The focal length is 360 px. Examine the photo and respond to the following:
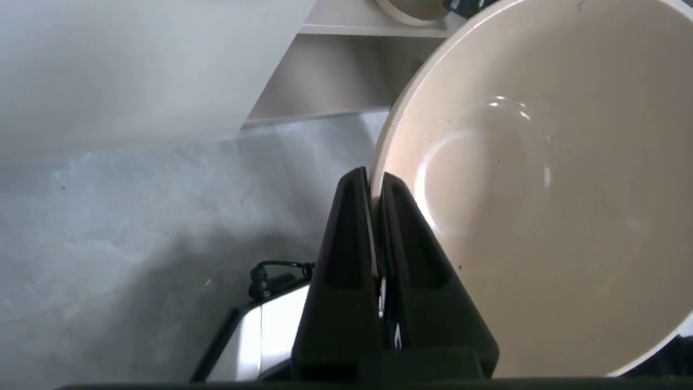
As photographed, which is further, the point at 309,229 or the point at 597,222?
the point at 309,229

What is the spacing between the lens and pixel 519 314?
15.8 centimetres

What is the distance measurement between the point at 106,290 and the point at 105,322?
2.04 inches

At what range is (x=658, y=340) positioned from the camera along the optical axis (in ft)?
0.448

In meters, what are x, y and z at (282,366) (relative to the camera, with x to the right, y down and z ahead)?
(-0.088, 0.239, 0.496)

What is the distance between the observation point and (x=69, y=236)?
584 millimetres

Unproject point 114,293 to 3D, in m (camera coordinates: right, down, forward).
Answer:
(-0.395, 0.163, 0.600)

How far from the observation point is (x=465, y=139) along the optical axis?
0.160 metres

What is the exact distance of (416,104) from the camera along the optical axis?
0.422 feet

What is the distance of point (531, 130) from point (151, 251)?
2.166 ft

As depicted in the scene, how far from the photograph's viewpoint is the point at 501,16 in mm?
113

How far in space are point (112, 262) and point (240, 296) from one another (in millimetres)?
235

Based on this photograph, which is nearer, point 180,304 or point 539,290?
point 539,290

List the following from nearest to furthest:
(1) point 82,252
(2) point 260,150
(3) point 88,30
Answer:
(3) point 88,30 → (1) point 82,252 → (2) point 260,150

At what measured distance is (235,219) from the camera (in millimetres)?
725

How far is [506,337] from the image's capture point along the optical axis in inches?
5.97

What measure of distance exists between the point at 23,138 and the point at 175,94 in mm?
184

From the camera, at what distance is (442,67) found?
4.83 inches

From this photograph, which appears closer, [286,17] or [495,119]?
[495,119]

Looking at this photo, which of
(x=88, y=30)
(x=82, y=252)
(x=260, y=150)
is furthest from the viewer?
(x=260, y=150)

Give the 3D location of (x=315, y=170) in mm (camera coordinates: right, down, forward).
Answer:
(-67, -66, 837)

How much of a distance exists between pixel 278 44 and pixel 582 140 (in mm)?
331

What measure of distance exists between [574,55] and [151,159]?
2.293ft
